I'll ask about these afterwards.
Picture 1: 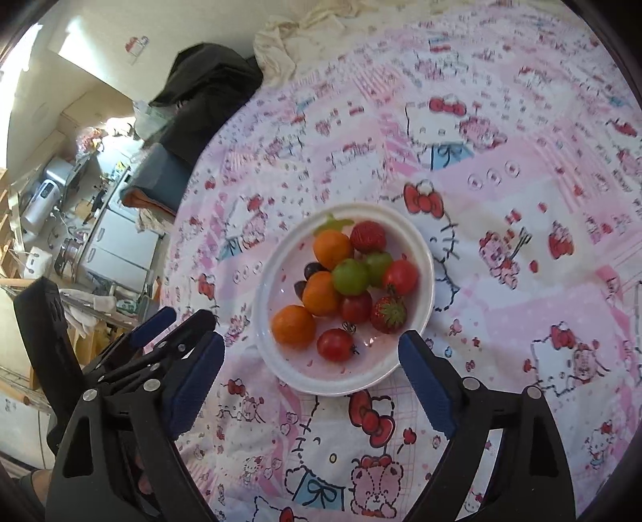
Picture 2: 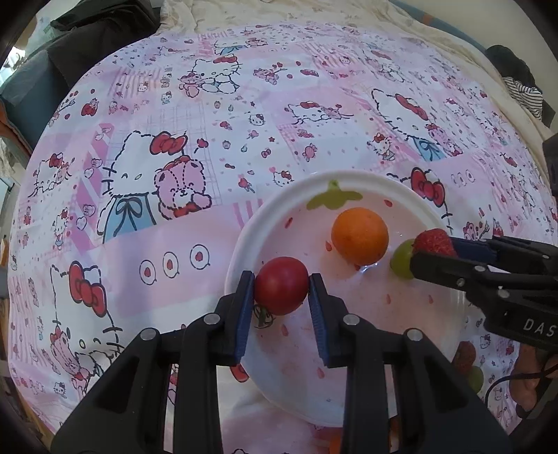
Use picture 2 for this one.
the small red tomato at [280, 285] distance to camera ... 10.6 cm
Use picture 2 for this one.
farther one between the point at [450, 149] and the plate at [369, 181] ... the point at [450, 149]
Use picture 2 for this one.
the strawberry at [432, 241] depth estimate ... 11.6 cm
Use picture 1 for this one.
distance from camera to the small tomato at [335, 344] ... 21.1 cm
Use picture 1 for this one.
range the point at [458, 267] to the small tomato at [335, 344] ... 12.7 cm
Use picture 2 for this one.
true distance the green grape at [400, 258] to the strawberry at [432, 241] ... 3.9 cm
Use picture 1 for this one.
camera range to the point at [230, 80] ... 83.0 cm
